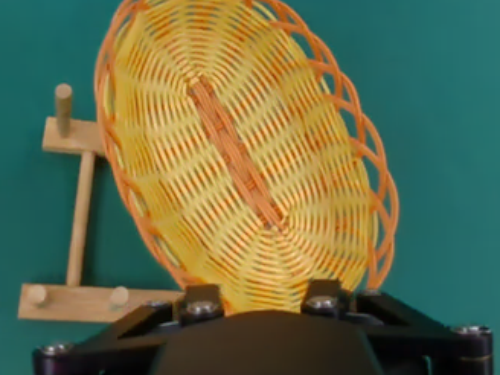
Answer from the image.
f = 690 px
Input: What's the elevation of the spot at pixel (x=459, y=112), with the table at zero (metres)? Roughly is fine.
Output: 0.00 metres.
